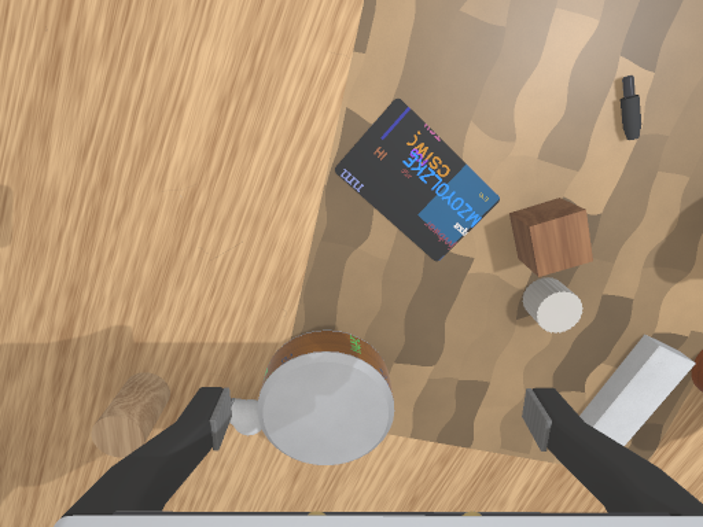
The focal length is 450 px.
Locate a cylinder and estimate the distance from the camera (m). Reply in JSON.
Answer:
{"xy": [131, 415], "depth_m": 0.266}

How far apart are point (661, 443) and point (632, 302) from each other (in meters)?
0.126

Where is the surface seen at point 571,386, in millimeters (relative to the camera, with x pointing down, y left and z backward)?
(86, -154, -316)

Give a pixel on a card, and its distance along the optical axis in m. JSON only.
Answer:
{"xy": [416, 181], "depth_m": 0.263}

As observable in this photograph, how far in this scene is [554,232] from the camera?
0.801 ft

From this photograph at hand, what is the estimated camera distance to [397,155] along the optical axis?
257mm

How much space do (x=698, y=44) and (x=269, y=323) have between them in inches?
11.41

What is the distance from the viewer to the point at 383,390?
10.72 inches

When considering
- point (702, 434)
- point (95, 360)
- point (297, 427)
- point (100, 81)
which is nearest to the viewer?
point (100, 81)

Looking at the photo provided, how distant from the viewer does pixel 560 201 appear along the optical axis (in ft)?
0.864

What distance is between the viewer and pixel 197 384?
12.12 inches

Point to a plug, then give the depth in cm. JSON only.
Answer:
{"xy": [630, 109], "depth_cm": 24.5}

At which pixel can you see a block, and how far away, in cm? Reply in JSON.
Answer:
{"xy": [552, 236], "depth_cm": 24.5}

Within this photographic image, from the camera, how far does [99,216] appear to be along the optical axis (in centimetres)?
26.6

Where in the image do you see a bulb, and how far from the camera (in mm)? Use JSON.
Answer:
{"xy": [245, 416], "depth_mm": 293}

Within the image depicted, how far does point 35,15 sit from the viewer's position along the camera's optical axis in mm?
229

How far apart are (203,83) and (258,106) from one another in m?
0.031

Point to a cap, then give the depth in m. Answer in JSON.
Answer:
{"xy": [552, 305], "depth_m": 0.269}

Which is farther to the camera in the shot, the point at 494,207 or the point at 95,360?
the point at 95,360

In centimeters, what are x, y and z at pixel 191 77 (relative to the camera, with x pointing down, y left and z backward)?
(-9.9, 8.5, -24.1)

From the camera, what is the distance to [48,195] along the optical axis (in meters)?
0.261

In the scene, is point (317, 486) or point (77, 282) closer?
point (77, 282)

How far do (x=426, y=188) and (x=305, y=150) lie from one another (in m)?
0.073
